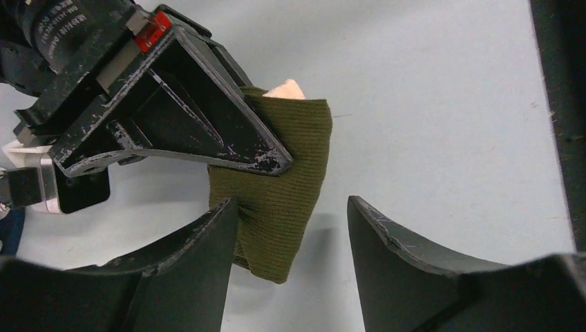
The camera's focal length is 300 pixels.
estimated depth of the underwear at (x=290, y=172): 14.5cm
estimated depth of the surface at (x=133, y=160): 19.5cm
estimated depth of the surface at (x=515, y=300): 4.0cm
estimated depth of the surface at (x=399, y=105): 16.9cm
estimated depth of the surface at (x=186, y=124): 14.5cm
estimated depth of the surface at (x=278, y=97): 14.1cm
